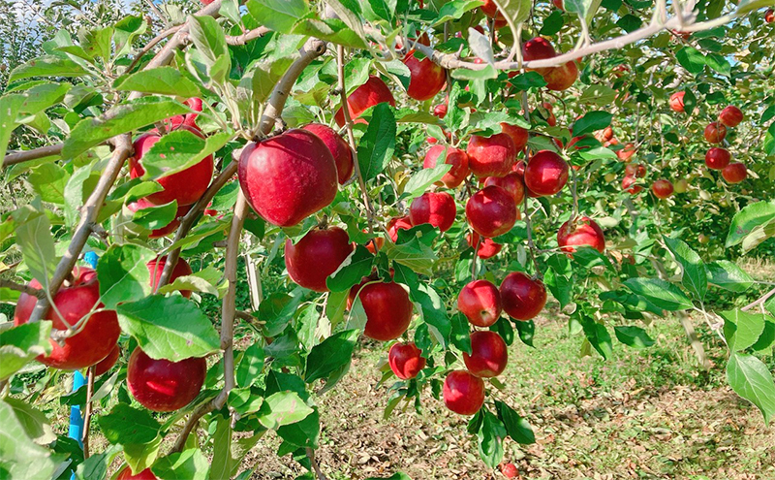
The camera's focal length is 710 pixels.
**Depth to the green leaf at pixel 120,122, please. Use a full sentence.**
From the lens, the green leaf at pixel 120,122 is about 51.2 cm away.

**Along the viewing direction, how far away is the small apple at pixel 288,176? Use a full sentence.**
The depth of the small apple at pixel 288,176 is 59.0 cm.

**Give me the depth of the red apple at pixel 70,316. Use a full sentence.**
Measured from the camera, the red apple at pixel 70,316 is 56.4 cm away.

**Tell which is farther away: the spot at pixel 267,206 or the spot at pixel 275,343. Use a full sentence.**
Comparing how far the spot at pixel 267,206 and the spot at pixel 275,343 are from the camera, the farther is the spot at pixel 275,343.

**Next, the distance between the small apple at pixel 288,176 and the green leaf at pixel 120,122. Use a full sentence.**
As the crow flies, the small apple at pixel 288,176 to the green leaf at pixel 120,122 is 13.8 cm.

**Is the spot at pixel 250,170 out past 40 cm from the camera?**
Yes.

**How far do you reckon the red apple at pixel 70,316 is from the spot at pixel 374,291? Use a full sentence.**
The red apple at pixel 70,316 and the spot at pixel 374,291 sit about 32.5 cm from each other.

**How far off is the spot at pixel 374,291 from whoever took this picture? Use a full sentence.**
In this image, the depth of the spot at pixel 374,291 is roughly 78.7 cm.

